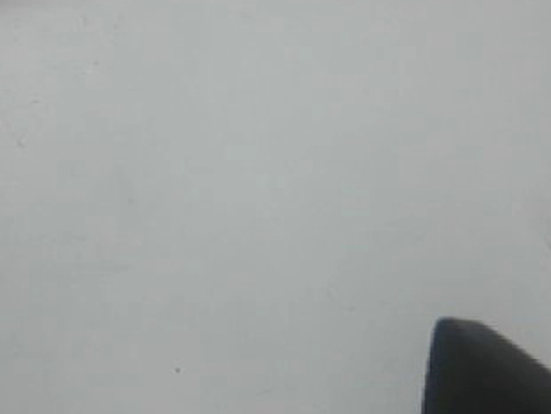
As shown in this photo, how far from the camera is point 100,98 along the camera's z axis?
47.8 cm

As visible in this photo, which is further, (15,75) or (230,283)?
(15,75)

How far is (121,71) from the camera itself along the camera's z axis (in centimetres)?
49.3

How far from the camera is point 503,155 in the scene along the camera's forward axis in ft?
1.590

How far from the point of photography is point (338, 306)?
41.7 centimetres

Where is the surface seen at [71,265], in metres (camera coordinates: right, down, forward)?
(-0.096, 0.028, 0.414)

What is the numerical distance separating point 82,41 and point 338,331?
0.227m

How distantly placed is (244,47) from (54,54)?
0.111m

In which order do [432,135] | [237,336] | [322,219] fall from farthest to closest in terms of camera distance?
[432,135]
[322,219]
[237,336]

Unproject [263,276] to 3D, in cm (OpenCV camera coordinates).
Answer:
(-0.6, 3.3, 42.2)

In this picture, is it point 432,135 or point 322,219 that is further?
point 432,135

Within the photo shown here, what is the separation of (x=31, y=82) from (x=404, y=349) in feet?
0.799

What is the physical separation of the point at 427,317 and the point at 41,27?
0.894 feet

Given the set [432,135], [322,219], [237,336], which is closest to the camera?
[237,336]

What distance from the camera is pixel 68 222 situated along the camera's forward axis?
428 millimetres

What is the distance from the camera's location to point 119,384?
1.253 ft

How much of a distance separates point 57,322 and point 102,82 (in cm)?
15.1

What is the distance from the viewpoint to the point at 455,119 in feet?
1.631

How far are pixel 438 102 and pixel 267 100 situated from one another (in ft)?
0.309

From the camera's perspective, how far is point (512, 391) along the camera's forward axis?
101 millimetres

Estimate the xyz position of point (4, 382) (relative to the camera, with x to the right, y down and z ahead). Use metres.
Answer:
(-0.116, 0.076, 0.377)

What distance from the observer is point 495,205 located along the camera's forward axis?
463mm

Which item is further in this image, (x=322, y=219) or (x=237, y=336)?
(x=322, y=219)
